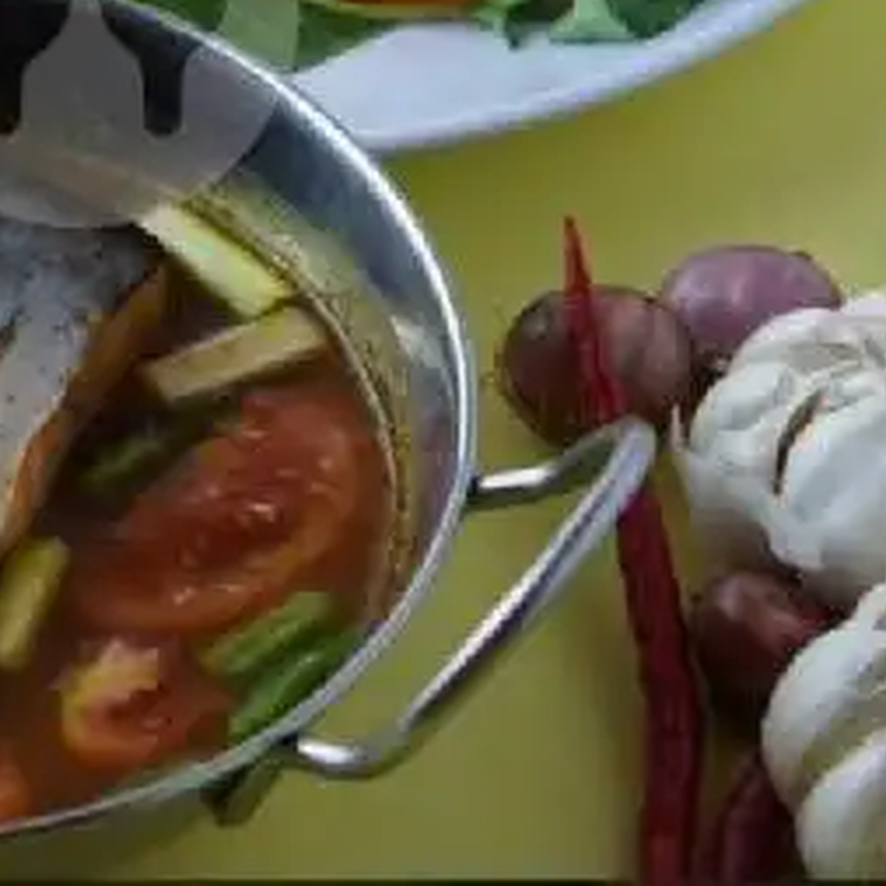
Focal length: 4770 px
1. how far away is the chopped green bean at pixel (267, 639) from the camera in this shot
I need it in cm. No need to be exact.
63
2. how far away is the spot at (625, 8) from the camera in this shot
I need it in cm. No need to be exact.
78
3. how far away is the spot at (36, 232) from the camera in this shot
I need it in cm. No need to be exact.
67
